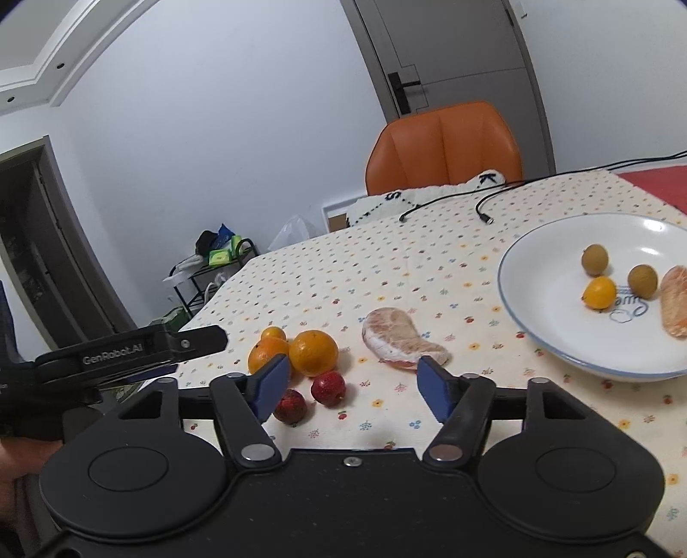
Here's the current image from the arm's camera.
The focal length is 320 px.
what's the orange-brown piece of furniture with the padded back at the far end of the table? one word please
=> chair
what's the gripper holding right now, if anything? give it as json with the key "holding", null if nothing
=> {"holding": null}
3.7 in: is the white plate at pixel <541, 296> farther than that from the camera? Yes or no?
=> Yes
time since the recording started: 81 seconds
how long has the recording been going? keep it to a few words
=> 81 seconds
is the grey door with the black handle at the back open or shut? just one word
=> shut
